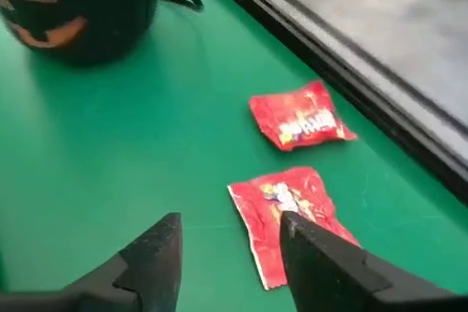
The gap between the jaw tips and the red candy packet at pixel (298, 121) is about eight inches.
